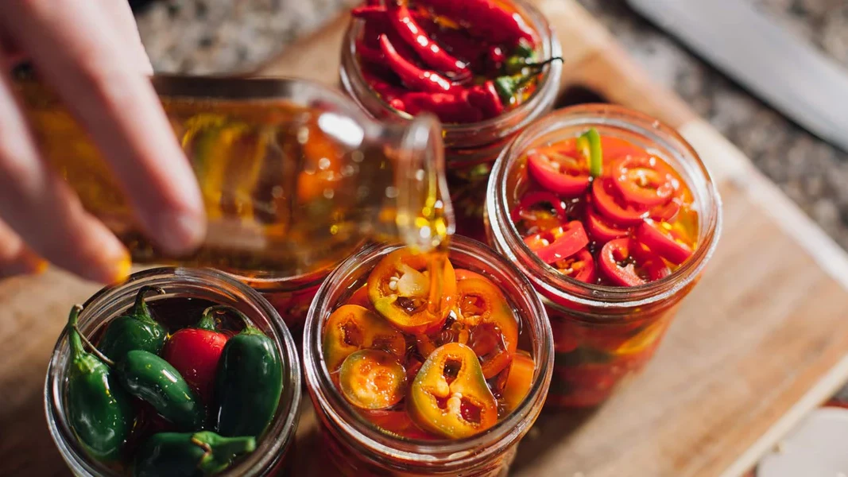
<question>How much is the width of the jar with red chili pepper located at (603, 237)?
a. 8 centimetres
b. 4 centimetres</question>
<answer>a.</answer>
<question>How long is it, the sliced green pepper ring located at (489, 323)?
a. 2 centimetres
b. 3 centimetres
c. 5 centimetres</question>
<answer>b.</answer>
